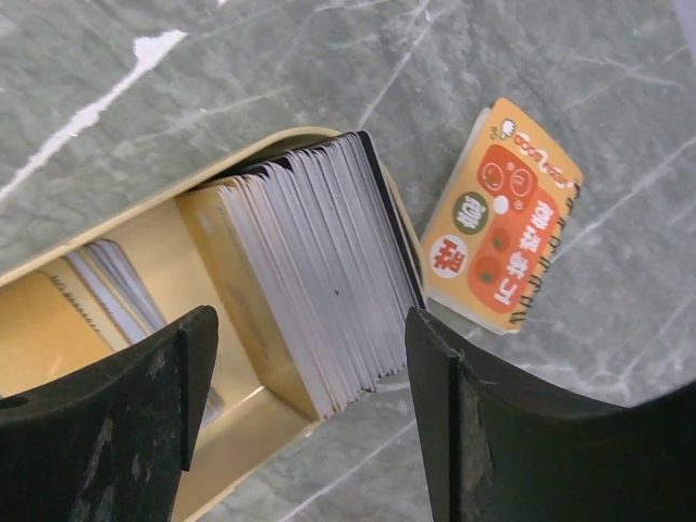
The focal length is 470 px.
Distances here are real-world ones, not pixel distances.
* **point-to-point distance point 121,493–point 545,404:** 7.1 cm.
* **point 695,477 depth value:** 3.7 cm.
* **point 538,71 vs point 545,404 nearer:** Point 545,404.
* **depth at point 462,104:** 24.8 cm.
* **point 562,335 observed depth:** 30.8 cm.
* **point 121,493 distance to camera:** 7.9 cm.
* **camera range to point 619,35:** 29.9 cm.
